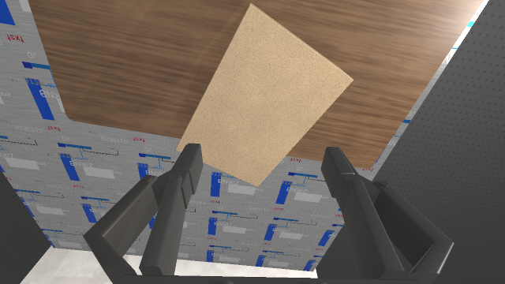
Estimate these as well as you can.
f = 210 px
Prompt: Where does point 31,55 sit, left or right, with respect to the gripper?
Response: Left

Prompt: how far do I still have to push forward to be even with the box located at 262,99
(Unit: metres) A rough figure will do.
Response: 0.18 metres

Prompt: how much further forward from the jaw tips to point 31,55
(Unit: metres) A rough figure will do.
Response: 0.24 metres

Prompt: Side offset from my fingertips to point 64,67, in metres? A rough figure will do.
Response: 0.33 metres to the left

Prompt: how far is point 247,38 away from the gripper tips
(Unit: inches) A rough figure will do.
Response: 7 inches

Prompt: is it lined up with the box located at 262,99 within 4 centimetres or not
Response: Yes

